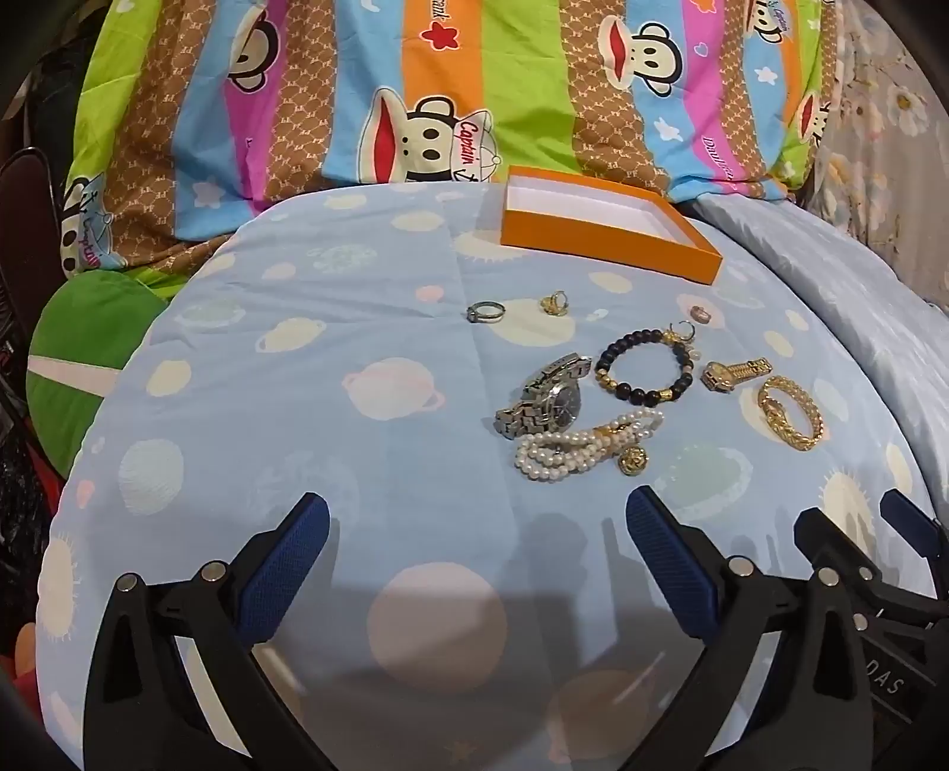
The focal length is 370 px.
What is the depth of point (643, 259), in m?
0.275
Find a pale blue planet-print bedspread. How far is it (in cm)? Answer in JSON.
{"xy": [475, 617], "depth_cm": 10.5}
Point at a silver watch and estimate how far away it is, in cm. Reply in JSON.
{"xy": [548, 405], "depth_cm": 15.4}
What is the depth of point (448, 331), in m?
0.207
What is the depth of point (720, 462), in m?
0.150
